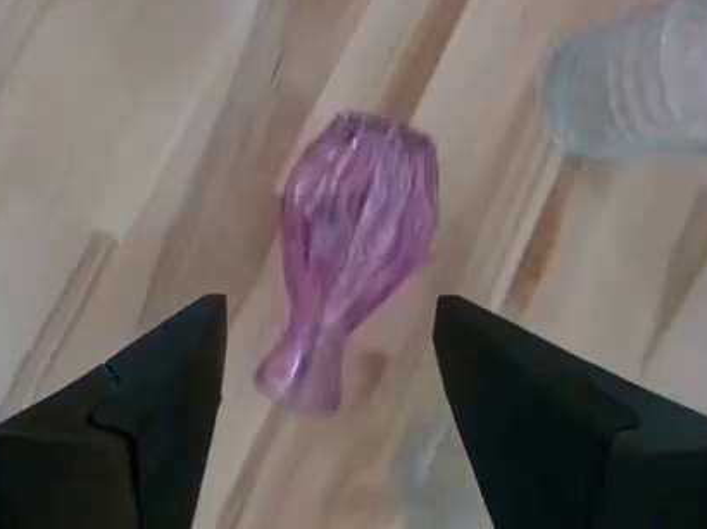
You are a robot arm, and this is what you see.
Along the approach vector, what's the offset from the TCP to the ribbed pink vase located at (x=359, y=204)? Use a full sentence.
=> Counting only the direction the gripper points, the ribbed pink vase is ahead of the jaw tips by 88 mm.
How far apart sideways are the gripper tips and the ribbed pink vase, and in what direction? Use a full sentence.
=> Laterally, the ribbed pink vase lies away from the gripper tips by 14 mm to the right.
